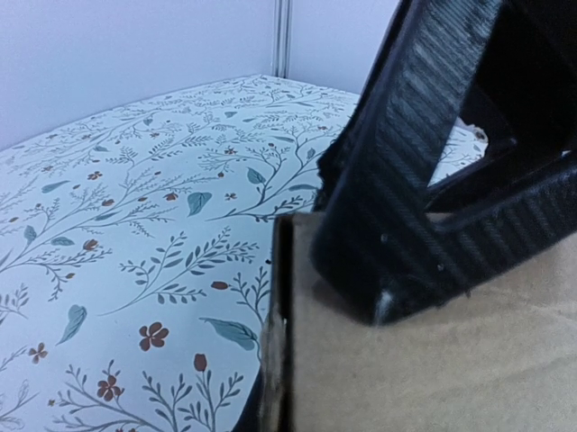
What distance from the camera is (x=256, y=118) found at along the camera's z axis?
40.6 cm

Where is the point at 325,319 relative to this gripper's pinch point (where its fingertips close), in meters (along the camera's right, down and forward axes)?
(0.005, -0.039, -0.055)

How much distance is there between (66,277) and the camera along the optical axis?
15.9 cm

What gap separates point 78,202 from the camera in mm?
225

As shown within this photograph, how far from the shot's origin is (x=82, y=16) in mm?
339

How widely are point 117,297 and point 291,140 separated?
256 millimetres

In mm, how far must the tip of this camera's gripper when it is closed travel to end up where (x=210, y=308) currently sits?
75

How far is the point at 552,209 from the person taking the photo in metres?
0.03

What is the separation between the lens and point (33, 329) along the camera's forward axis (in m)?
0.12

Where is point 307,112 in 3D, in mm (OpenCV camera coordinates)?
(33, -148, 442)

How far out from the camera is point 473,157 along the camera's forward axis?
14.26 inches

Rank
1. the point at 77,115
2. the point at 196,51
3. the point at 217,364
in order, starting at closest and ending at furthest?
the point at 217,364
the point at 77,115
the point at 196,51

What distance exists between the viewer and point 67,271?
16.3cm

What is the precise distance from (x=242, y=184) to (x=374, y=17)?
0.51 metres

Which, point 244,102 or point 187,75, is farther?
point 187,75

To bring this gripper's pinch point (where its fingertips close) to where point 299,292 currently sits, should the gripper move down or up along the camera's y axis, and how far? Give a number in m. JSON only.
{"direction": "up", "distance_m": 0.041}

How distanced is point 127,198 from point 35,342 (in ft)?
0.47

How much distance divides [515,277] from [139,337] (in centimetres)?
15.6

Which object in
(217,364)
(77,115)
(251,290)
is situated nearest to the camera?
(217,364)

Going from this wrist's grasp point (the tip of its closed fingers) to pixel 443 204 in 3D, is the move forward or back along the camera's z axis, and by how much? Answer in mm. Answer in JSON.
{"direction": "back", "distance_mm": 23}

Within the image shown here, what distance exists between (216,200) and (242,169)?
0.06 m

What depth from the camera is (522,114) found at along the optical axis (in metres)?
0.06

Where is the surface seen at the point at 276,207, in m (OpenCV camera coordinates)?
(-0.007, -0.003, 0.235)

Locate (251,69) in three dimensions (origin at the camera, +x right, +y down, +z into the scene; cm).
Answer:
(-8.3, -33.7, 67.3)

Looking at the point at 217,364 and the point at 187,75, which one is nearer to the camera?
the point at 217,364

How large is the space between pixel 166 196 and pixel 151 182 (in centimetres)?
3.1

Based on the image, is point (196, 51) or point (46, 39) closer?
point (46, 39)
